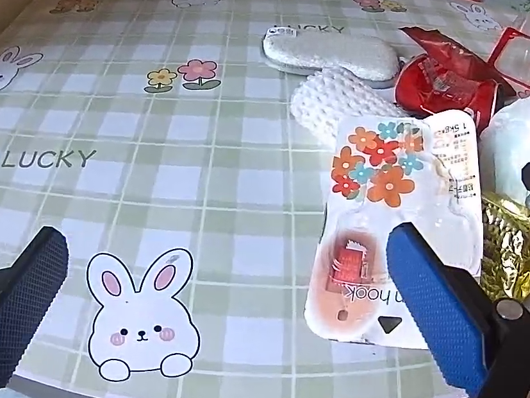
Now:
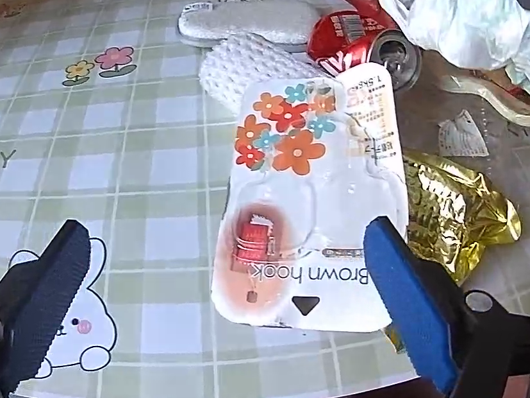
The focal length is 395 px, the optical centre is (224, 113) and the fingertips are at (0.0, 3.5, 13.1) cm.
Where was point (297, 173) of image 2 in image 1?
[389, 205]
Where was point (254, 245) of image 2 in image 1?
[348, 268]
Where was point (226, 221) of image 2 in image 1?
[323, 244]
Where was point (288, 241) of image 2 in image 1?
[379, 267]
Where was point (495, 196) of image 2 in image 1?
out of view
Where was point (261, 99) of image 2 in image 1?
[355, 133]
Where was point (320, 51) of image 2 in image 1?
[405, 93]
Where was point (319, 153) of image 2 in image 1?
[409, 188]
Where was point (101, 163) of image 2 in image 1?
[187, 175]
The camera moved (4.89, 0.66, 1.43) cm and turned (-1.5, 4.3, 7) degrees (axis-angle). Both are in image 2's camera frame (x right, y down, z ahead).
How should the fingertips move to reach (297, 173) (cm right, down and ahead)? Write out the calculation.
In image 1: (389, 205)
Lens distortion: too large to triangulate
Estimated depth ~ 23.4 cm
Right of the camera = (x - centre x) * depth / focal length = (297 - 224) * 23.4 / 395 = 4.3 cm
Down from the camera = (y - centre y) * depth / focal length = (173 - 113) * 23.4 / 395 = 3.6 cm
Offset = (right, down, depth) - fingertips = (4.3, 3.6, 23.4) - (0.0, 3.5, 13.1) = (4.3, 0.1, 10.3) cm
Would closing now pinch that exact spot? no
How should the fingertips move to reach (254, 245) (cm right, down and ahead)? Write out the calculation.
In image 1: (348, 268)
Lens distortion: too large to triangulate
Estimated depth ~ 21.5 cm
Right of the camera ~ 1.7 cm
Down from the camera ~ 7.5 cm
Offset = (right, down, depth) - fingertips = (1.7, 7.5, 21.5) - (0.0, 3.5, 13.1) = (1.7, 4.0, 8.4) cm
Would closing now pinch that exact spot? no
